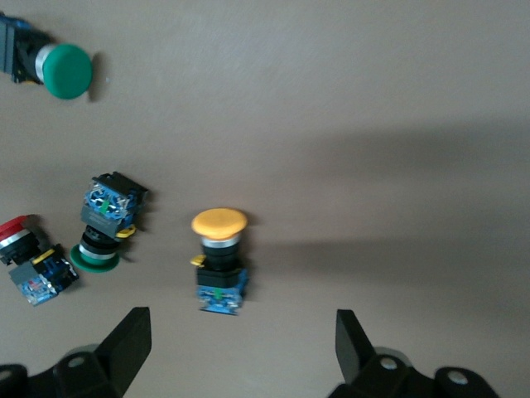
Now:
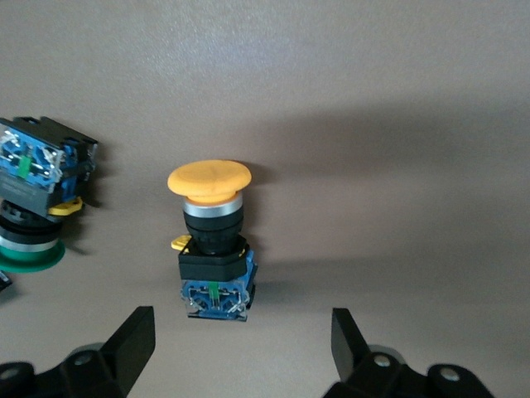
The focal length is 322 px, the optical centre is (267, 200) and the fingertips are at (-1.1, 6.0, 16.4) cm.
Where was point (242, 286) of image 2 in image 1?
[236, 292]
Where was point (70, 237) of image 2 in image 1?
[123, 249]
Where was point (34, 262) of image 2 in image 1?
[100, 266]
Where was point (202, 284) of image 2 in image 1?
[210, 289]
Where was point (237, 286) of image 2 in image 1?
[232, 292]
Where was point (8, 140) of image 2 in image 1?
[96, 190]
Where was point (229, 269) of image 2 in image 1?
[228, 281]
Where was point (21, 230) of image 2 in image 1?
[97, 245]
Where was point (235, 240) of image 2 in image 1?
[233, 262]
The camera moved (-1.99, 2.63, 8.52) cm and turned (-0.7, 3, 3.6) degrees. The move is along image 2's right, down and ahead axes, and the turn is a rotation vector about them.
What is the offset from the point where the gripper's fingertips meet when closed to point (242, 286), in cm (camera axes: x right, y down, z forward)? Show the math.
Same point in image 1: (236, 292)
Lens distortion: small
Without the rotation = (236, 292) rotated by (0.7, -3, -3.6) degrees = (225, 291)
Parallax in x = 225 - 242 = -17 px
Pixels from centre = 225 - 267 = -42 px
Depth = (focal length * move right - pixels from centre * move ahead) / parallax = (322 * (-1.99) - (-42) * 8.52) / (-17) = (-640.78 - (-357.84)) / (-17) = -282.94 / (-17) = 16.6 cm
Right of the camera = (x - centre x) * depth / focal length = (242 - 267) * 16.6 / 322 = -1.3 cm
Down from the camera = (y - centre y) * depth / focal length = (286 - 200) * 16.6 / 322 = 4.4 cm
From the fingertips = (right, down, depth) - fingertips = (-1.3, 4.4, 16.6) - (-1.1, 6.0, 16.4) = (-0.2, -1.6, 0.2) cm
Between the fingers? maybe
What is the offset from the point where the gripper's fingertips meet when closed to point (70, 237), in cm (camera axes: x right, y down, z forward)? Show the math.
Same point in image 1: (123, 249)
Lens distortion: small
Without the rotation = (123, 249) rotated by (0.7, -3, -3.6) degrees = (106, 256)
Parallax in x = 106 - 70 = 36 px
Pixels from centre = 106 - 267 = -161 px
Depth = (focal length * move right - pixels from centre * move ahead) / parallax = (322 * (-1.99) - (-161) * 8.52) / 36 = (-640.78 - (-1371.72)) / 36 = 730.94 / 36 = 20.3 cm
Right of the camera ≈ -12.6 cm
Down from the camera ≈ 2.4 cm
From the fingertips = (right, down, depth) - fingertips = (-12.6, 2.4, 20.3) - (-1.1, 6.0, 16.4) = (-11.5, -3.6, 3.9) cm
Between the fingers? no
